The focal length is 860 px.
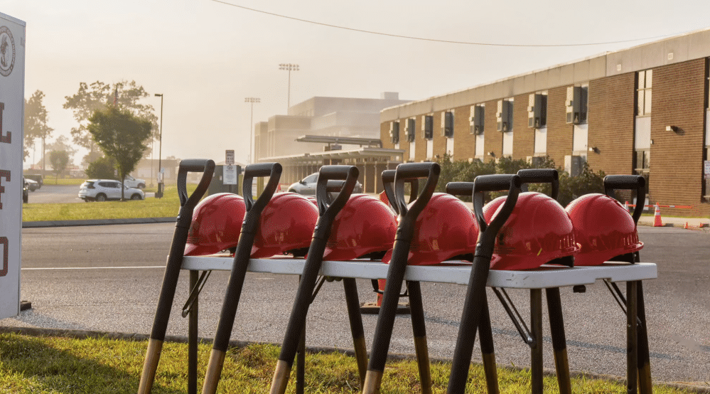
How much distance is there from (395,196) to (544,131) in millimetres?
43127

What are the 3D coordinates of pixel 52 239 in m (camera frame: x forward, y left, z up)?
(19.41, 6.61, -0.94)

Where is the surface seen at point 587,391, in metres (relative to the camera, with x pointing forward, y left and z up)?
(5.00, -1.38, -1.16)

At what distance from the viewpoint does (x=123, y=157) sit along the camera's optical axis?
5704 cm

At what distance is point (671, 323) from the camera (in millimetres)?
8113

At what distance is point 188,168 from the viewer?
143 inches

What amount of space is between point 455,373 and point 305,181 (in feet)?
136

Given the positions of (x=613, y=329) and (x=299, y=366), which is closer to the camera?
(x=299, y=366)

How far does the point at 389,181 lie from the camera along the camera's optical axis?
3441 mm

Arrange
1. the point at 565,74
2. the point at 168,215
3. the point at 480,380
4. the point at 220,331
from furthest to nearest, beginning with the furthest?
the point at 565,74 > the point at 168,215 > the point at 480,380 > the point at 220,331

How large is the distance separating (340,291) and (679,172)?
27232 mm

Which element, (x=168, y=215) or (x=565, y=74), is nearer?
(x=168, y=215)

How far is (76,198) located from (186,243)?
6161 centimetres

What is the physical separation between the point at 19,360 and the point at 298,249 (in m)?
3.32

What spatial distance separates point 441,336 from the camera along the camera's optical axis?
7.39 m

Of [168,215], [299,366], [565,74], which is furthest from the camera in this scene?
[565,74]

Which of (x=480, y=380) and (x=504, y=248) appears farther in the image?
(x=480, y=380)

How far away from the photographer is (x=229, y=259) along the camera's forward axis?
336 cm

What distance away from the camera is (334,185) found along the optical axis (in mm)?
3674

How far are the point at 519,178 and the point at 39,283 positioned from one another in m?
9.61

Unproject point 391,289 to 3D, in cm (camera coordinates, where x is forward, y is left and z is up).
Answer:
(273, -12, -30)

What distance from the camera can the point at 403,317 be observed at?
8.46 meters

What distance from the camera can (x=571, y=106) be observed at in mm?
41930
